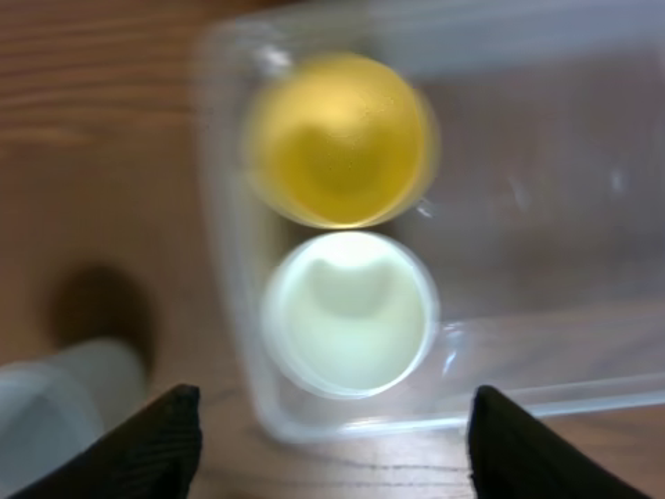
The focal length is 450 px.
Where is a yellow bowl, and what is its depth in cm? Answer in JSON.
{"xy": [338, 132], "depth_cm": 20.6}
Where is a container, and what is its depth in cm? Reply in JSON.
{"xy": [581, 229], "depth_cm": 28.8}
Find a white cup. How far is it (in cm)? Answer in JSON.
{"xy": [51, 386], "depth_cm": 24.2}
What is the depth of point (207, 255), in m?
0.300
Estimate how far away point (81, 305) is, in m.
0.308
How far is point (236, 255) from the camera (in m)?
0.299
